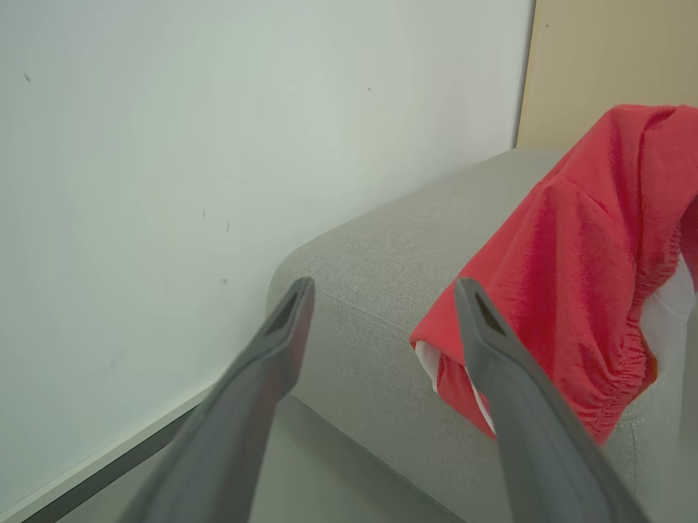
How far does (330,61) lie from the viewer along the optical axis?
2.270ft

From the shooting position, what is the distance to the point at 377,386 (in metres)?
0.434

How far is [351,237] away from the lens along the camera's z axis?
0.584m

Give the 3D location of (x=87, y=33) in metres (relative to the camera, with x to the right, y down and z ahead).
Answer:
(-0.309, -0.270, 0.434)

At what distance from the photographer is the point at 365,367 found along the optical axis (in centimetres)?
44.3

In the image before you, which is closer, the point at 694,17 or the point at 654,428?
the point at 654,428

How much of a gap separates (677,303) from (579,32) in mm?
1356

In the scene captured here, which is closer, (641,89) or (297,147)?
(297,147)

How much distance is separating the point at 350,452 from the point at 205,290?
1.265 feet

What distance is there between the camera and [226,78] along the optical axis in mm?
565

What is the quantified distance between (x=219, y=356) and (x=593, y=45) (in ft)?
4.882

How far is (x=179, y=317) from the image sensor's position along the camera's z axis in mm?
616

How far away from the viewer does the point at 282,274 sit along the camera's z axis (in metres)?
0.558

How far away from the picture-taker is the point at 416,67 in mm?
877

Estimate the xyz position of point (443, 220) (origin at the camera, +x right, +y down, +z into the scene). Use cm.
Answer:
(17.2, -7.4, 61.8)

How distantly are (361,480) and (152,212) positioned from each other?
0.538 metres

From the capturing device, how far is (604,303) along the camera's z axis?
0.187m

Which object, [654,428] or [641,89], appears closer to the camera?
[654,428]

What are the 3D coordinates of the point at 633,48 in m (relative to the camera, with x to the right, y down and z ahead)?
(0.940, -0.713, 1.057)

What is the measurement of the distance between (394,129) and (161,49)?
0.540 meters

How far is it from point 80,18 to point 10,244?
0.912 ft

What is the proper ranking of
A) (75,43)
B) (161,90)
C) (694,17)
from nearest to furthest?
(75,43)
(161,90)
(694,17)

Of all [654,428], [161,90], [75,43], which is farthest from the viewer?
[161,90]
